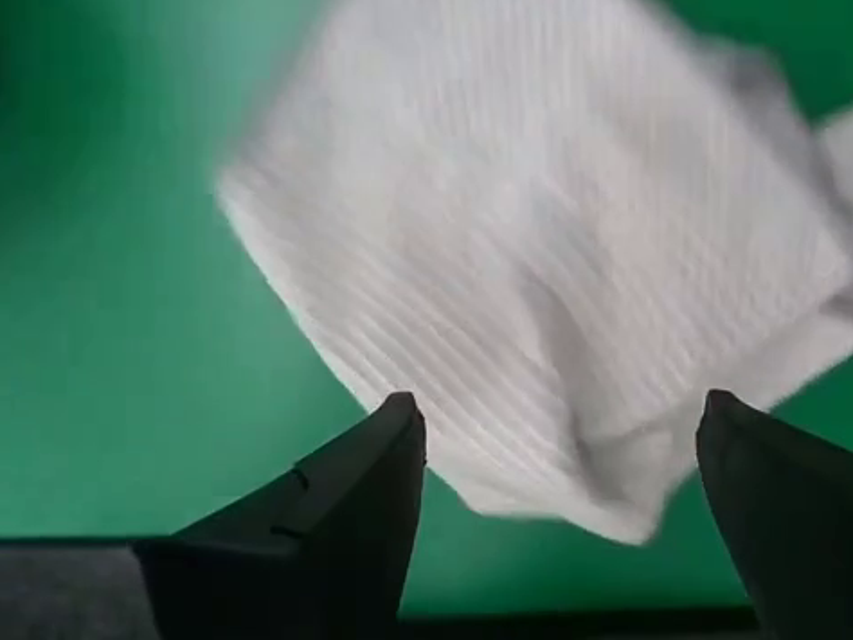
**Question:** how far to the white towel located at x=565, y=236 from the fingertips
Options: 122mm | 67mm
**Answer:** 122mm

